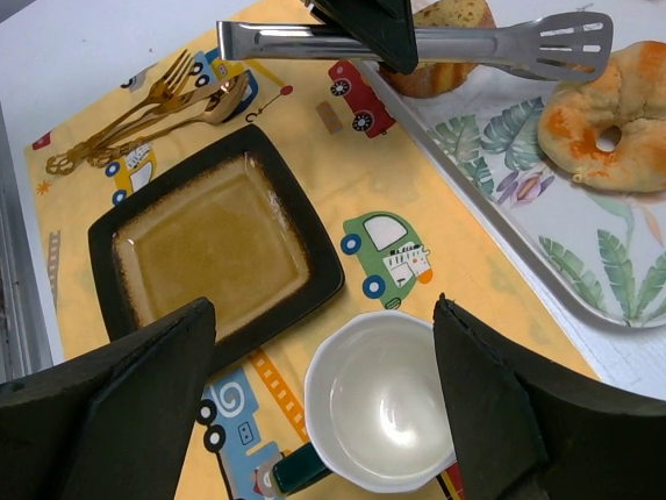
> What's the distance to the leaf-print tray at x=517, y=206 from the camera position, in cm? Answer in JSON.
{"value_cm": 34.6}
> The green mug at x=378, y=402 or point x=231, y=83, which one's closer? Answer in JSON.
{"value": "green mug at x=378, y=402"}
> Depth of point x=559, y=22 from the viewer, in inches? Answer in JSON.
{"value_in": 12.0}
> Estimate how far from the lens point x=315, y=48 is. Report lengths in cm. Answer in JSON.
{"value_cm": 31.1}
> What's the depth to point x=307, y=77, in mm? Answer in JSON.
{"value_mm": 463}
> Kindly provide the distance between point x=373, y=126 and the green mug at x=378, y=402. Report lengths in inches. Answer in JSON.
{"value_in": 10.4}
